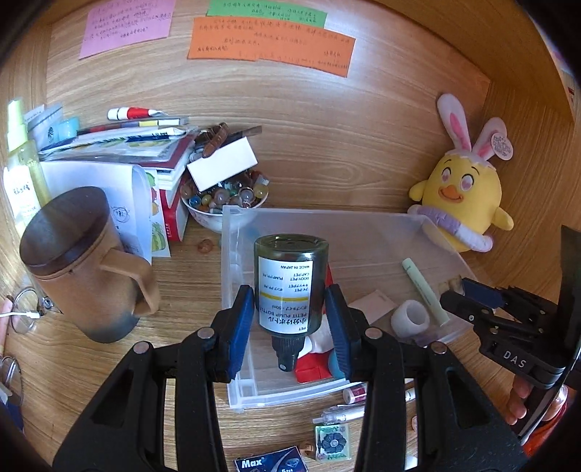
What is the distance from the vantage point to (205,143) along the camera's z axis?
0.753 feet

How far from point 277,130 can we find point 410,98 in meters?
0.224

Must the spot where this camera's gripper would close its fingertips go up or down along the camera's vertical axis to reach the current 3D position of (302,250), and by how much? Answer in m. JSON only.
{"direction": "up", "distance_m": 0.028}

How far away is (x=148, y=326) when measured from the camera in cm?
16.7

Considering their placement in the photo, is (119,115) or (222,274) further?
(119,115)

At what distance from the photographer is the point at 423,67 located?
0.230 metres

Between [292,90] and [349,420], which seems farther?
[292,90]

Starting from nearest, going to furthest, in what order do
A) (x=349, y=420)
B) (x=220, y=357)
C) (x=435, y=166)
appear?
(x=220, y=357) → (x=349, y=420) → (x=435, y=166)

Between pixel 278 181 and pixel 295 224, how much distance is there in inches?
5.28

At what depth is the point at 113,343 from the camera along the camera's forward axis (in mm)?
141

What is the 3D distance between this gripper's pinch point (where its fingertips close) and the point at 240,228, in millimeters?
101

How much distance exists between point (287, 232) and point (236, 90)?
0.192 meters

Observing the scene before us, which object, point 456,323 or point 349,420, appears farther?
point 456,323

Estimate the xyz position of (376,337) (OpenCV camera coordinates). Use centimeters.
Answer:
(3.3, 3.9, 7.5)

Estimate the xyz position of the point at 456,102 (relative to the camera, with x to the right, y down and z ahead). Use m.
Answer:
(0.282, -0.224, 0.247)

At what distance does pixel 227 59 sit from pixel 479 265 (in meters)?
0.543

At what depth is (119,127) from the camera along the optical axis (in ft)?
0.558

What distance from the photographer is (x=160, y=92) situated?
0.679 feet

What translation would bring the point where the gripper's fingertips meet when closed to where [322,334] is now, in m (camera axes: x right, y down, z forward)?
(0.027, 0.048, 0.041)

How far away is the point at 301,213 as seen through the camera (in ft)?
0.699

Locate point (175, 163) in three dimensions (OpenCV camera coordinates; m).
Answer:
(-0.109, -0.068, 0.184)

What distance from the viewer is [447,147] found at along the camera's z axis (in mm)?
336

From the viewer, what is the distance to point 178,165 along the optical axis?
0.201 meters

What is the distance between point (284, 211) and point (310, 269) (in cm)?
11.3

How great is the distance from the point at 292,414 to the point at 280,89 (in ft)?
1.143

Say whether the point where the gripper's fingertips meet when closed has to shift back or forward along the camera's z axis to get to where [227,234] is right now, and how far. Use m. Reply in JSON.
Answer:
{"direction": "forward", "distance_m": 0.037}

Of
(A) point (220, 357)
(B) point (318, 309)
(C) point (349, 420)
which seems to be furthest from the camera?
(C) point (349, 420)
